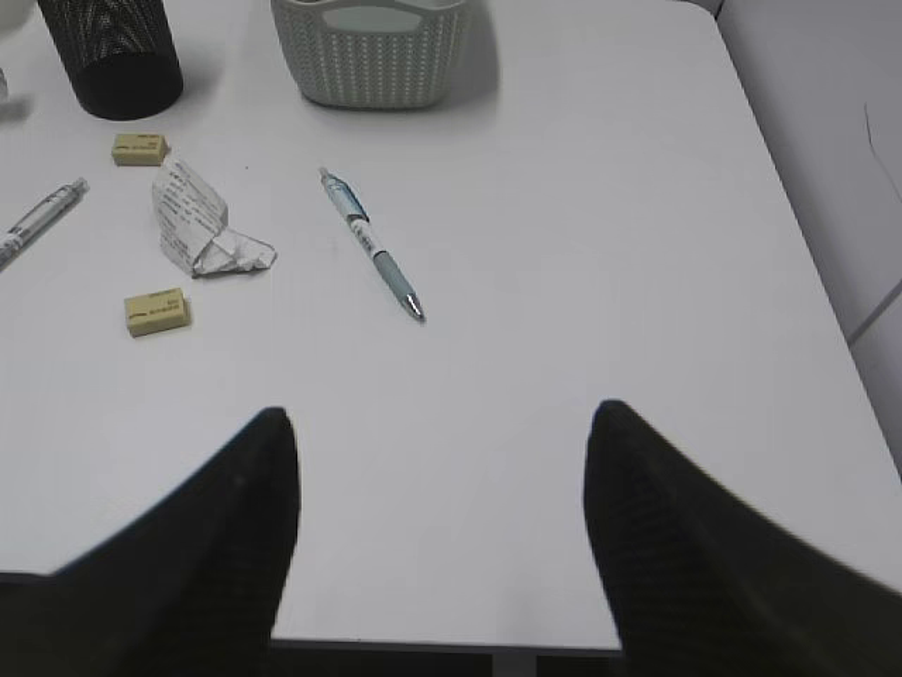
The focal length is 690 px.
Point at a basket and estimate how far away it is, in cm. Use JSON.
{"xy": [355, 52], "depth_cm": 48.8}
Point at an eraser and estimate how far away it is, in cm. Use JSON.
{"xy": [161, 310], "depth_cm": 39.8}
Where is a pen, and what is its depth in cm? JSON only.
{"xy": [340, 191], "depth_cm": 47.6}
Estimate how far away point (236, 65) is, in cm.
56.6
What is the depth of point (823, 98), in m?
0.53
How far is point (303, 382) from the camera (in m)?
0.39
